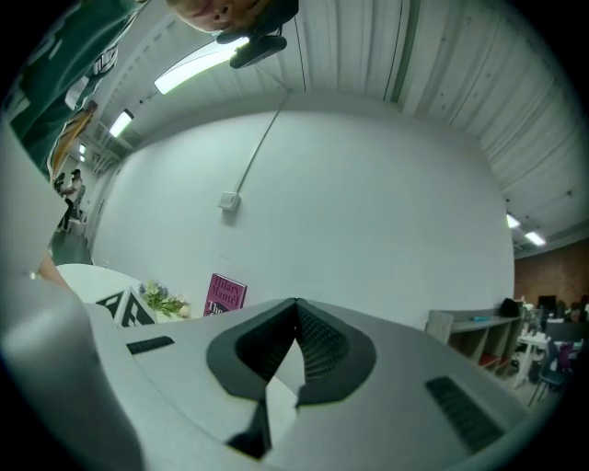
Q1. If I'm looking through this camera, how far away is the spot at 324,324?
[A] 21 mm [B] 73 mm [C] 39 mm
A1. B

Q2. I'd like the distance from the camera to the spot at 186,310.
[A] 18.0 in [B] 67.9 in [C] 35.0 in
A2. A

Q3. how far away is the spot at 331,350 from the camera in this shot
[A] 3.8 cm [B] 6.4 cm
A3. B

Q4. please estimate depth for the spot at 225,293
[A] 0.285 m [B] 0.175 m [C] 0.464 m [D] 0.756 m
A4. C

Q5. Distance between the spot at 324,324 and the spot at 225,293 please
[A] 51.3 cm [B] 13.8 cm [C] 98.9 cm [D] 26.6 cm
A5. A

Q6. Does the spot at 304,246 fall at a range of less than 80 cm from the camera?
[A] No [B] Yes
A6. B

